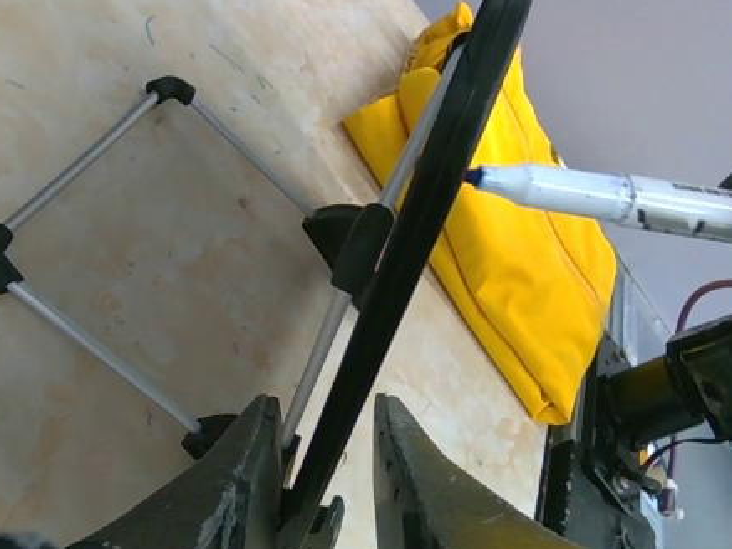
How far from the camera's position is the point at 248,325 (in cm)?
32.7

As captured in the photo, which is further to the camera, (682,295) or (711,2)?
(682,295)

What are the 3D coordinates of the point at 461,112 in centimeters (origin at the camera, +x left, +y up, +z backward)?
(-1.2, 2.0, -9.2)

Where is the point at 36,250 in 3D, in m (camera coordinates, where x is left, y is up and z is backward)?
(0.120, 0.009, -0.255)

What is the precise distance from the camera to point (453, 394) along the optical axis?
0.442 meters

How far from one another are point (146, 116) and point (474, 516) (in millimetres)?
293

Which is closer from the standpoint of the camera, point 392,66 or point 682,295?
point 392,66

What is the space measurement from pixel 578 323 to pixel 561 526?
0.519 ft

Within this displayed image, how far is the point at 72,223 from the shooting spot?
0.273m

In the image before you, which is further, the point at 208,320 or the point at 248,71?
the point at 248,71

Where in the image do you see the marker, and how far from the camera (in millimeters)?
[608, 198], 138 millimeters

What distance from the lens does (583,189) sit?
13.7 cm

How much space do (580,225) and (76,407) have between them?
509mm

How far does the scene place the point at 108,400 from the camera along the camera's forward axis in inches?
9.87

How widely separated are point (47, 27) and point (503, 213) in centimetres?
30.8

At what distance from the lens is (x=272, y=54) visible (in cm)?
46.0

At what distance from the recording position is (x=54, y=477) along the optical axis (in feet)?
0.728

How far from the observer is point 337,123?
0.487 m

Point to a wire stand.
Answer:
[91,236]
